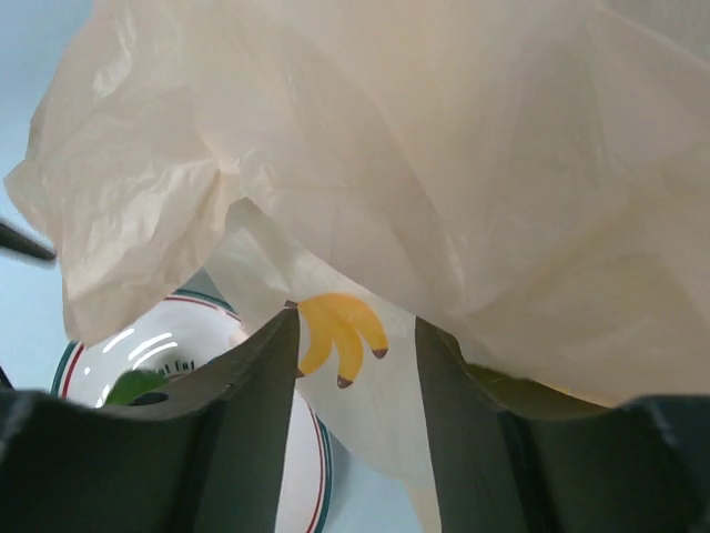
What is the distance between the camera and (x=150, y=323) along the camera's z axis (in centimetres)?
27.9

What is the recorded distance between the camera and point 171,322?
0.276m

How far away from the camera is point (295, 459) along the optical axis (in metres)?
0.253

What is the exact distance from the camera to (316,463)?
0.818 feet

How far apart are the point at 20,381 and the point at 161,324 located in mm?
142

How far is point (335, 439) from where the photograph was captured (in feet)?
0.835

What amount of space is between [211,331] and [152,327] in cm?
4.3

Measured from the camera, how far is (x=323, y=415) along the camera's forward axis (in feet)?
0.823

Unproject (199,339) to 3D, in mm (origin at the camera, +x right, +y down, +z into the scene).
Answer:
(-100, 47, 273)

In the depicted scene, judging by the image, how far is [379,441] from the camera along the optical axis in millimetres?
245

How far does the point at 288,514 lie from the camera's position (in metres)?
0.256

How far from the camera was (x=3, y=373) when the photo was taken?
32.3 centimetres

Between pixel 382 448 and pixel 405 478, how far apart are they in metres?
0.021

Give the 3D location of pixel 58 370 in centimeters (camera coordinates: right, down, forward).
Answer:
(-20.6, 7.3, 29.3)

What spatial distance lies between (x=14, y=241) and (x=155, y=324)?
0.438 ft

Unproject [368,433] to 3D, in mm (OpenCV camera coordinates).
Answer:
(7, 97, 247)
